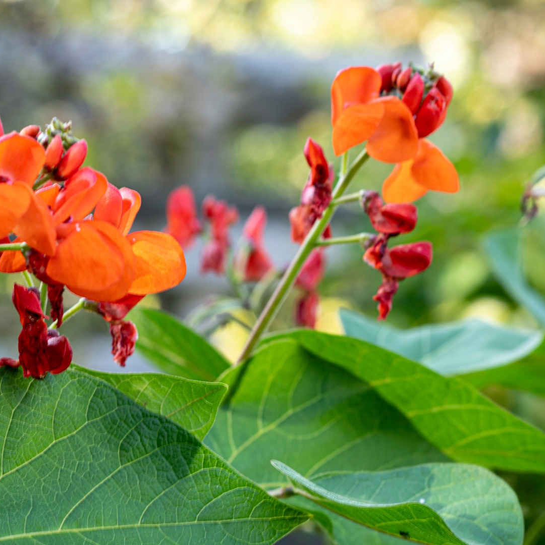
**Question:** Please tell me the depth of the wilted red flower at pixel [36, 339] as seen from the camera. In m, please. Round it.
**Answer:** 0.21

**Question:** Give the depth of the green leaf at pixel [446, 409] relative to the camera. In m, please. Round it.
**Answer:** 0.28

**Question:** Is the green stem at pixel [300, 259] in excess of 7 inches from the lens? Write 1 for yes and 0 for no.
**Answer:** 1

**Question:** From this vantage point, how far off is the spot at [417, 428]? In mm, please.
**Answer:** 279

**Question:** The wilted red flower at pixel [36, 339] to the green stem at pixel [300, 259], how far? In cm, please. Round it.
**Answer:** 8

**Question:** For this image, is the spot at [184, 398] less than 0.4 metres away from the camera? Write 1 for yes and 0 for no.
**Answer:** 1

